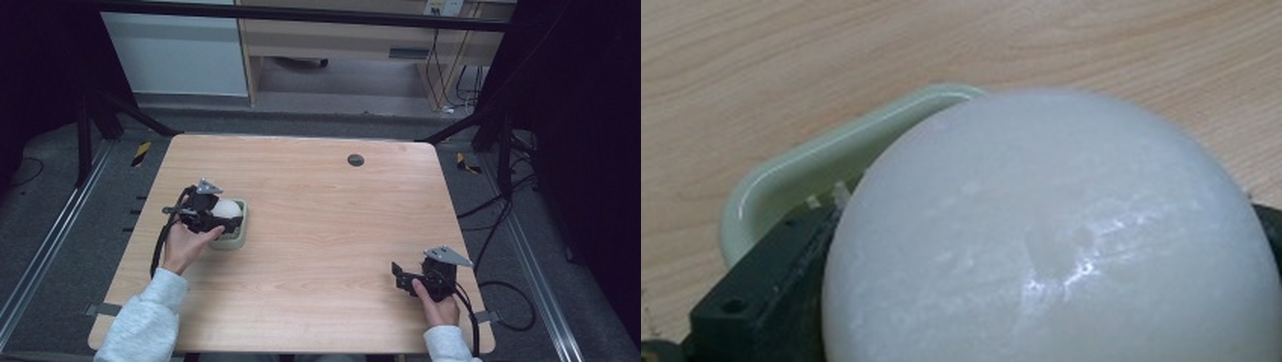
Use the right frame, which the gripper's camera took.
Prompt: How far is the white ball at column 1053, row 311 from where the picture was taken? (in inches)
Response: About 2.6 inches.

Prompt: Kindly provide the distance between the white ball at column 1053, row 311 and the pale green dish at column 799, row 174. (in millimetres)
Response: About 103 millimetres.

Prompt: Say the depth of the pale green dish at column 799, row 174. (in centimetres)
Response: About 15.1 centimetres.

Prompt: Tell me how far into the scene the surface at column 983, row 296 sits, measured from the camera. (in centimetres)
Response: About 6.7 centimetres.

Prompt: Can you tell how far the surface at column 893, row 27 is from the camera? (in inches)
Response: About 8.4 inches.

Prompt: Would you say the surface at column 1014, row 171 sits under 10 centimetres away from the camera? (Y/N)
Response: Y.

